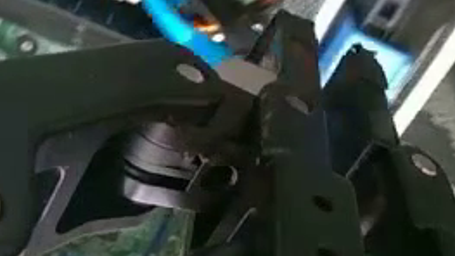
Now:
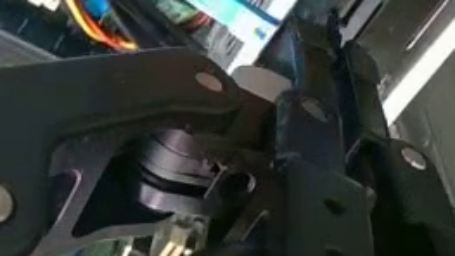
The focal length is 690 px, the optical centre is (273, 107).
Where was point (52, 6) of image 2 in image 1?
out of view
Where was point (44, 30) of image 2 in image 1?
[127, 22]
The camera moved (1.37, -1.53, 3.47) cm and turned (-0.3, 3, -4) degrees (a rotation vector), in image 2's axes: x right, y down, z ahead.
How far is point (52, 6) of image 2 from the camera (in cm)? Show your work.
In image 1: out of view, so can't triangulate
Depth by eye ≈ 29.0 cm
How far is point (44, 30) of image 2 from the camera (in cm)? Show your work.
In image 1: (127, 22)
Lens distortion: small
With the camera's turn undone = (127, 22) rotated by (0.3, -3, 4) degrees = (95, 6)
Shift in x = 95 − 44 = 51 px
Pixels from centre = 95 − 273 = -178 px
Depth = (focal length × move right − pixels from centre × move ahead) / shift = (690 × 1.37 − (-178) × 3.47) / 51 = (945.3 − (-617.66)) / 51 = 1562.96 / 51 = 30.6 cm
